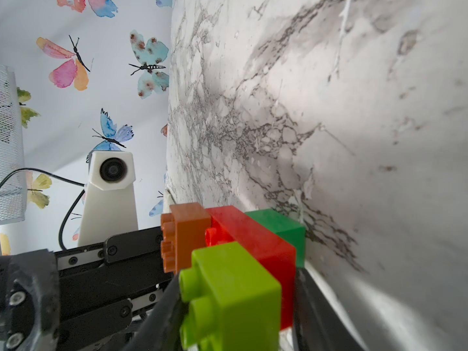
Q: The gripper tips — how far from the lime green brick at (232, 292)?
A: 3.6 cm
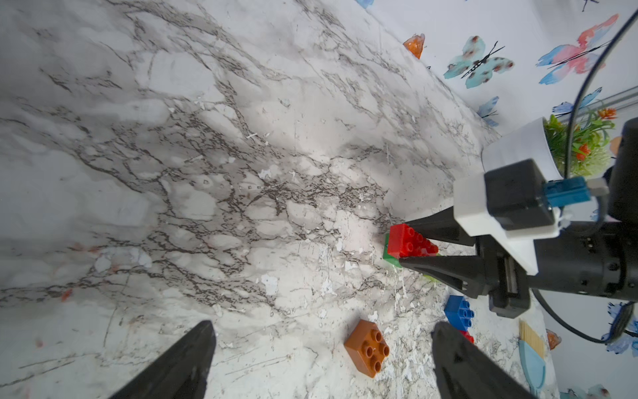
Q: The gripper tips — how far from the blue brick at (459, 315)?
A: 30.0 cm
